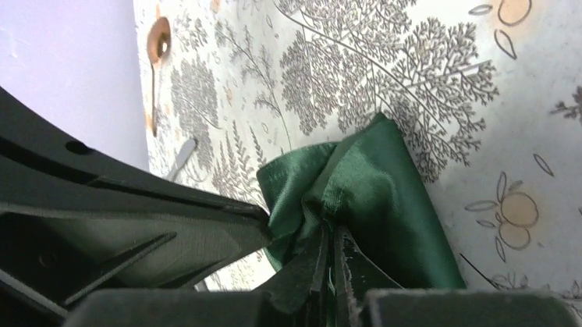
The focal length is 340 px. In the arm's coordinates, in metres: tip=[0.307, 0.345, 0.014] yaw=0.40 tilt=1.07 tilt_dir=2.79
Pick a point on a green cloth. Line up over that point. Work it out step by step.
Green cloth: at (346, 183)
Going straight down, the gripper lands at: (350, 227)
Offset right in the picture ≈ 0.018 m
Offset up in the picture ≈ 0.026 m
Picture right, in the arm's axes = (cos(yaw), sin(yaw)) = (cos(0.40), sin(0.40)) = (0.921, 0.389)
Picture up, in the arm's axes = (-sin(yaw), cos(yaw)) = (-0.389, 0.921)
Move = offset right × picture right + offset up × picture up = 0.018 × (0.921, 0.389) + 0.026 × (-0.389, 0.921) = (0.006, 0.031) m
Target = tip + move = (0.307, 0.345) + (0.006, 0.031) = (0.313, 0.376) m
Length of the move = √(0.006² + 0.031²) = 0.032 m
Already lined up (within 0.02 m)? 0.032 ≥ 0.02, so no
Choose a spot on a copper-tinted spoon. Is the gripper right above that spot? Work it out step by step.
Copper-tinted spoon: at (159, 38)
Going straight down, the gripper lands at: (350, 227)
Offset right in the picture ≈ -0.309 m
Offset up in the picture ≈ 0.129 m
Picture right, in the arm's axes = (cos(yaw), sin(yaw)) = (cos(0.40), sin(0.40)) = (0.921, 0.389)
Picture up, in the arm's axes = (-sin(yaw), cos(yaw)) = (-0.389, 0.921)
Move = offset right × picture right + offset up × picture up = -0.309 × (0.921, 0.389) + 0.129 × (-0.389, 0.921) = (-0.335, -0.001) m
Target = tip + move = (0.307, 0.345) + (-0.335, -0.001) = (-0.028, 0.344) m
Length of the move = √((-0.335)² + (-0.001)²) = 0.335 m
Lined up (within 0.02 m)? 0.335 ≥ 0.02, so no
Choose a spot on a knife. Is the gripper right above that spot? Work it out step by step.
Knife: at (189, 144)
Going straight down, the gripper lands at: (350, 227)
Offset right in the picture ≈ -0.258 m
Offset up in the picture ≈ 0.019 m
Picture right, in the arm's axes = (cos(yaw), sin(yaw)) = (cos(0.40), sin(0.40)) = (0.921, 0.389)
Picture up, in the arm's axes = (-sin(yaw), cos(yaw)) = (-0.389, 0.921)
Move = offset right × picture right + offset up × picture up = -0.258 × (0.921, 0.389) + 0.019 × (-0.389, 0.921) = (-0.245, -0.083) m
Target = tip + move = (0.307, 0.345) + (-0.245, -0.083) = (0.062, 0.262) m
Length of the move = √((-0.245)² + (-0.083)²) = 0.259 m
Lined up (within 0.02 m)? 0.259 ≥ 0.02, so no
